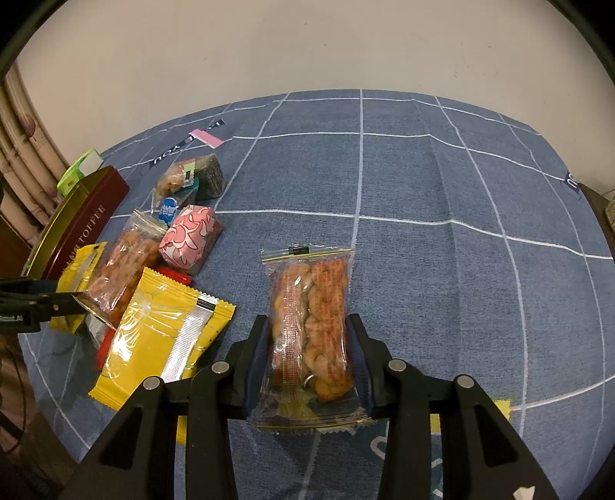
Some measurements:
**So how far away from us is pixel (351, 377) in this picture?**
3.8 in

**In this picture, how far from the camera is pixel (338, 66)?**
11.3 in

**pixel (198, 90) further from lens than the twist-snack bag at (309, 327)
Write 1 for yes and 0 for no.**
1

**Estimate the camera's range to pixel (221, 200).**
8.1 in

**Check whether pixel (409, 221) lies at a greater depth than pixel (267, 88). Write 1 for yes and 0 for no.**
0

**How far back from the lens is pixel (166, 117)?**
16.2 in

